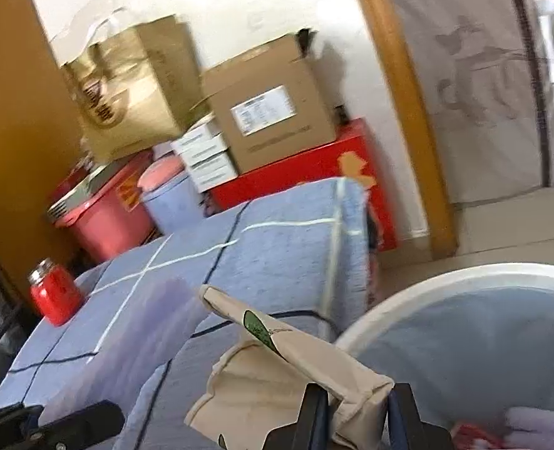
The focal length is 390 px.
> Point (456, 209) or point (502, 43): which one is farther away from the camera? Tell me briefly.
Looking at point (456, 209) and point (502, 43), the one further back is point (456, 209).
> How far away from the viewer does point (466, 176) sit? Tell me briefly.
The distance from the camera to point (466, 176) is 1240 millimeters.
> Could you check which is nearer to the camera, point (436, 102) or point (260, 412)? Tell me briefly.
Of point (436, 102) and point (260, 412), the one in front from the camera's view is point (260, 412).
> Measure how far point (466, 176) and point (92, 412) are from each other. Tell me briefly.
The 3D distance between point (466, 176) and point (92, 412) comes to 1344 millimeters.
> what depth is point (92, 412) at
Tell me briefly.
Seen from the camera, point (92, 412) lies at a depth of 157 millimeters.
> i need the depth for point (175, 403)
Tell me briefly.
Relative to the camera, point (175, 403) sits at a depth of 284 millimeters.
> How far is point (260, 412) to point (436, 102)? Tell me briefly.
Taking depth into account, point (260, 412) and point (436, 102) are 1222 millimeters apart.
